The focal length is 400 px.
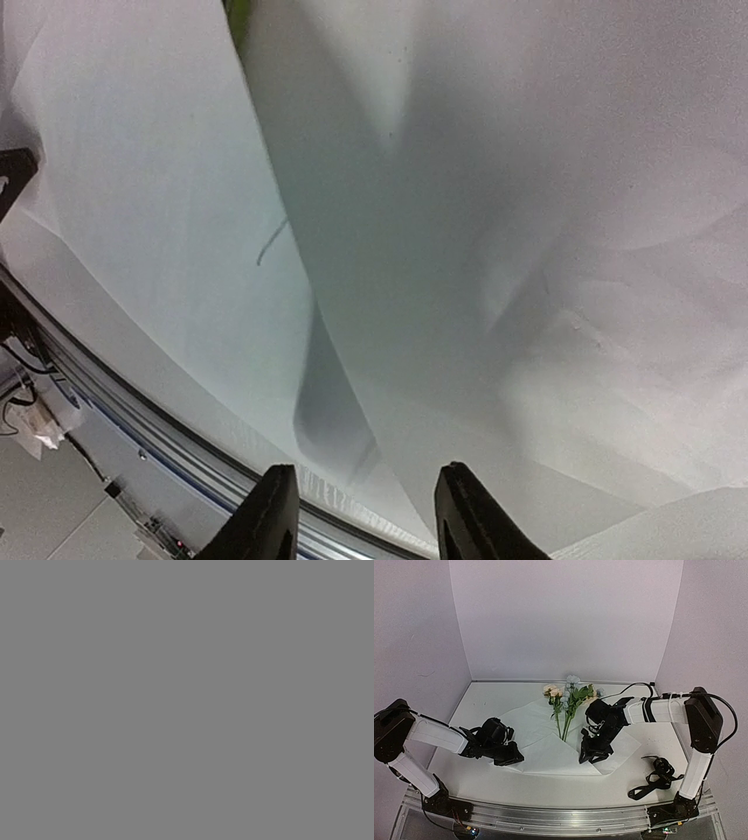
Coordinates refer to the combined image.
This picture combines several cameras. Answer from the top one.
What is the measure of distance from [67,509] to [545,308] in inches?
73.09

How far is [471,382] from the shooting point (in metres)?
0.123

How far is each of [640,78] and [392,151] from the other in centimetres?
6.2

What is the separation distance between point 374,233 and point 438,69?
0.158 ft

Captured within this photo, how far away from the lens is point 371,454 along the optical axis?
6.65 inches

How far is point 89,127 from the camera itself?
0.485 feet

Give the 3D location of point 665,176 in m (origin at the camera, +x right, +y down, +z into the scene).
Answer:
(0.067, -0.023, 0.071)

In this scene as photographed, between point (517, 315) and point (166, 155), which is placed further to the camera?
point (166, 155)

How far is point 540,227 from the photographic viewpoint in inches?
3.56

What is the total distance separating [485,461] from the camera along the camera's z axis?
13.9 cm

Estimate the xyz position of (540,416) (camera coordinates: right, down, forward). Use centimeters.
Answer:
(5.7, 4.5, 11.8)

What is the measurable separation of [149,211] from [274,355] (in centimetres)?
8.2

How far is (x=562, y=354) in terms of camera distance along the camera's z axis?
4.10 inches

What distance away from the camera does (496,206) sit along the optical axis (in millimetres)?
93

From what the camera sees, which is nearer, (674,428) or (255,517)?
(255,517)

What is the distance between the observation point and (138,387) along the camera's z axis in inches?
10.76

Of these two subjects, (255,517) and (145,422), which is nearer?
(255,517)
